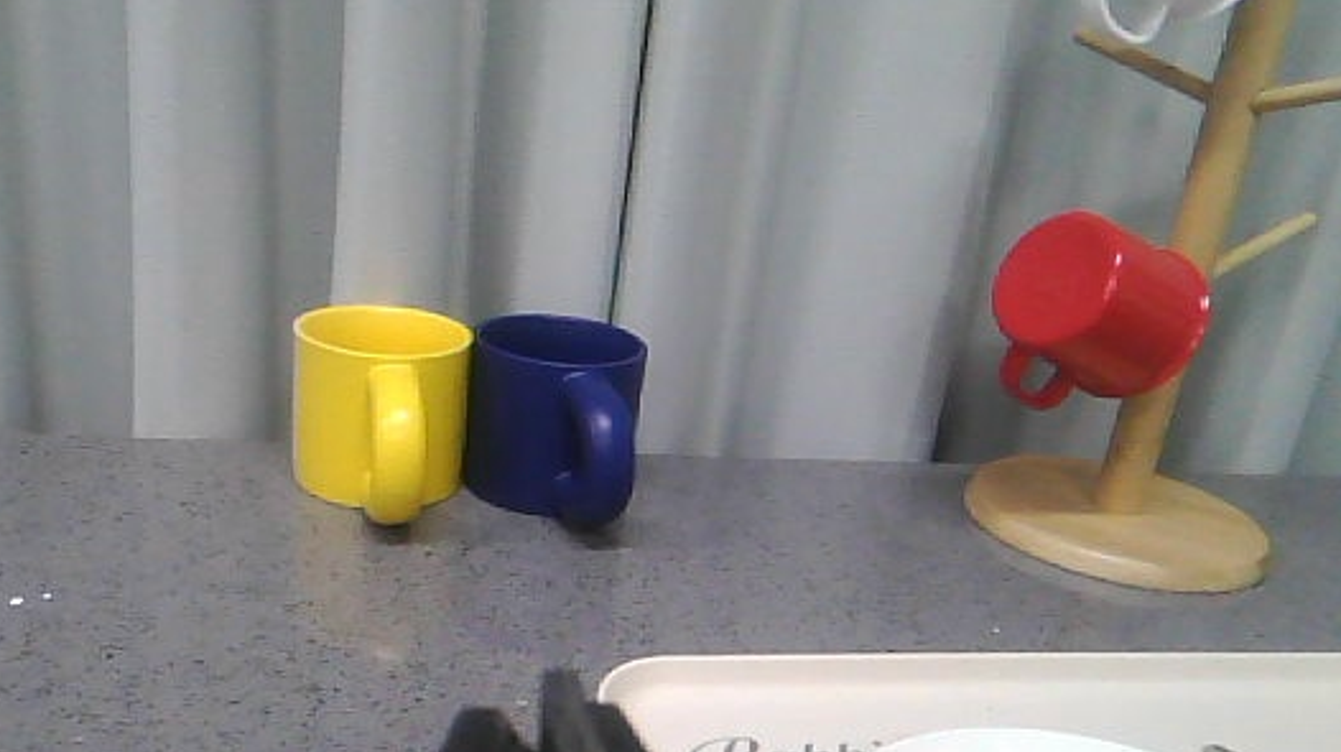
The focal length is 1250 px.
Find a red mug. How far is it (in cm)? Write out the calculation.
Pixel: (1100, 304)
Edges: (1092, 213), (1111, 395)
Span in the image = √((1111 − 1092)² + (395 − 213)²) = 183 px
True span ≈ 8.5 cm
Distance from the camera = focal length × true span ÷ span in the image = 1250 × 8.5 ÷ 183 = 58.1 cm
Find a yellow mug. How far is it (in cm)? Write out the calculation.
Pixel: (381, 370)
Edges: (294, 414), (462, 414)
Span in the image = 462 − 294 = 168 px
True span ≈ 8.2 cm
Distance from the camera = focal length × true span ÷ span in the image = 1250 × 8.2 ÷ 168 = 61.0 cm
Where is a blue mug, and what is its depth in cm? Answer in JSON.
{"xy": [557, 381], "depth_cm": 59.0}
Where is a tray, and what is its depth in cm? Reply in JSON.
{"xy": [753, 732], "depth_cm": 45.8}
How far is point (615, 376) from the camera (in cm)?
59.7
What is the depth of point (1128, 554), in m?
0.62
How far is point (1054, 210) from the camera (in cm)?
70.7
